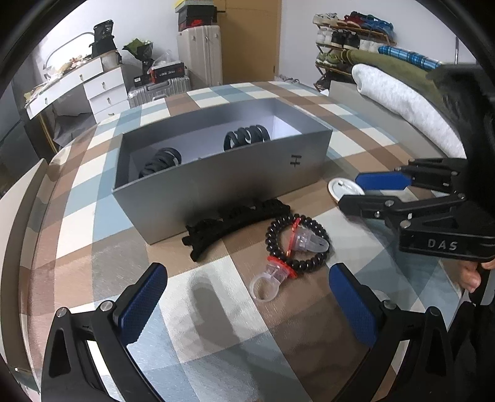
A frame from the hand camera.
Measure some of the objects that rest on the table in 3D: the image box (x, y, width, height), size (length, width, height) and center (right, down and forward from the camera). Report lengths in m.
clear plastic pacifier: [249, 256, 48, 46]; [0.027, 0.022, 0.018]; [0.015, 0.054, 0.118] m
clear plastic pacifier: [288, 226, 41, 27]; [0.029, 0.016, 0.020]; [0.046, 0.034, 0.135] m

